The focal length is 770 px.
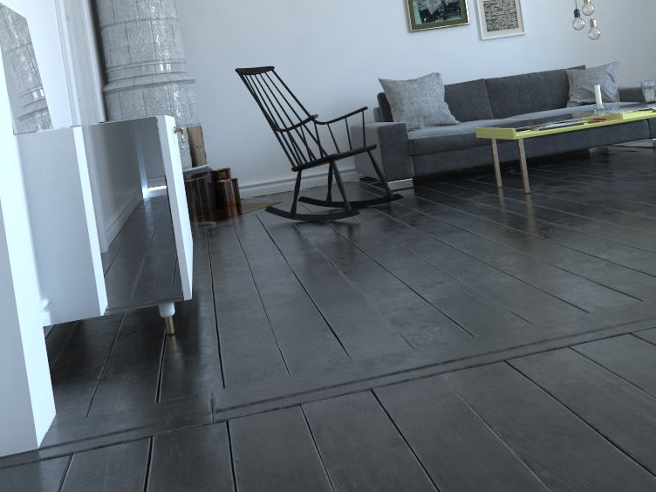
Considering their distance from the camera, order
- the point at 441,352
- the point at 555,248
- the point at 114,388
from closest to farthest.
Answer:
the point at 441,352
the point at 114,388
the point at 555,248

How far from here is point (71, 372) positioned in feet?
7.93

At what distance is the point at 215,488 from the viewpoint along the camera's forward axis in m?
1.56

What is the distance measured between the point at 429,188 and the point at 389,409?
373 centimetres

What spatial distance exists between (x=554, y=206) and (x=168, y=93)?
3.05 m

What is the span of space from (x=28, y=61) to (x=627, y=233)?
100 inches

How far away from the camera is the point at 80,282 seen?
2523 millimetres

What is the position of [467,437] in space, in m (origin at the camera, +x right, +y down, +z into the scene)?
(0.28, 0.37, 1.60)

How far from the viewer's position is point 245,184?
6501mm

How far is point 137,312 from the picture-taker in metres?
3.05

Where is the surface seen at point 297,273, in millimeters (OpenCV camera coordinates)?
(-127, 112, 3318)

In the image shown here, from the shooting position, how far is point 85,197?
97.7 inches

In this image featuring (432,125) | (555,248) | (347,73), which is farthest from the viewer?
(347,73)

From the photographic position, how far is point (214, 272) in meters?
3.59

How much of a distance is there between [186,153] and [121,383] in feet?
12.3

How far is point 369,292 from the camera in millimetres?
2821

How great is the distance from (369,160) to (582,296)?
3.64 metres

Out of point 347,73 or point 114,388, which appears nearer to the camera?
point 114,388

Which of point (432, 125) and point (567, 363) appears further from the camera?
point (432, 125)

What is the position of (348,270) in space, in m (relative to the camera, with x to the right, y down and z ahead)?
(0.08, 0.10, 3.21)

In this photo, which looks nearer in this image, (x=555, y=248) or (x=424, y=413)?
(x=424, y=413)

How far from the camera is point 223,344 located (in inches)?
97.4

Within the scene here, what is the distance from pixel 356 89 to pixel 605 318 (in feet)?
15.4
